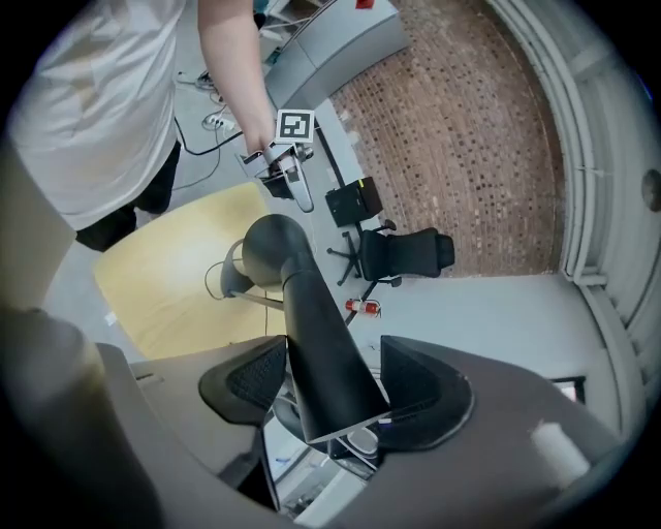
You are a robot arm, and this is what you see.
So how far away from us is the surface at (382, 312) in this picture?
Approximately 1.79 m.
So how far away from us is the surface at (197, 254) in this picture?
Approximately 0.38 m.
So how far away from us is the surface at (409, 198) in this picture?
Approximately 1.61 m.
So how far away from us is the surface at (213, 240) in this picture?
Approximately 0.42 m.
So how far away from us is the surface at (237, 215) in this picture?
Approximately 0.47 m.
So how far away from us is the surface at (353, 323) in this picture?
Approximately 1.82 m.
In three-dimensional space, how far apart are the surface at (353, 323) and the surface at (409, 198)?
Approximately 1.63 m.
